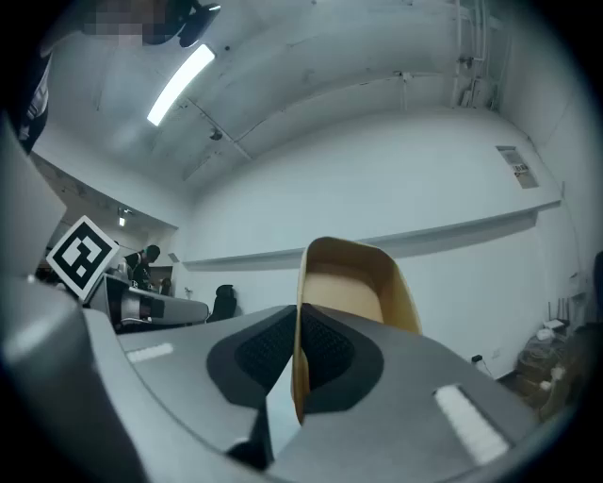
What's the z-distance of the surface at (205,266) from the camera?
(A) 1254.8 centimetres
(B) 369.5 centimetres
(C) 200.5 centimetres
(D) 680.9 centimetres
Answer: (C)
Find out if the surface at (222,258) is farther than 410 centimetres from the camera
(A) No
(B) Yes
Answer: (A)
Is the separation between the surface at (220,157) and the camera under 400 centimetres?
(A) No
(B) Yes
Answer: (B)
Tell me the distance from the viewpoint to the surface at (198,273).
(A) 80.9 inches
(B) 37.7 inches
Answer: (A)
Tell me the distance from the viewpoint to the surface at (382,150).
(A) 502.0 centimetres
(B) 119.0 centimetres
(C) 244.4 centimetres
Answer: (B)
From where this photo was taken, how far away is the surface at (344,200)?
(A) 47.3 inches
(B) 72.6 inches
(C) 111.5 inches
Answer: (A)
